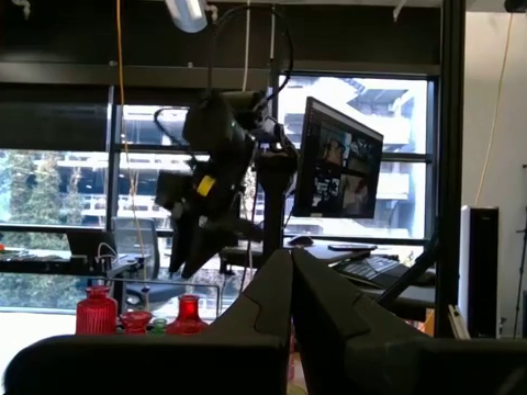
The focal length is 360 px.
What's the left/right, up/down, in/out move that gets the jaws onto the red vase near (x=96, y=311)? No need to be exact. 225 millimetres left, then 247 millimetres down, then 300 millimetres forward
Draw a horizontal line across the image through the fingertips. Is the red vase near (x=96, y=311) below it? yes
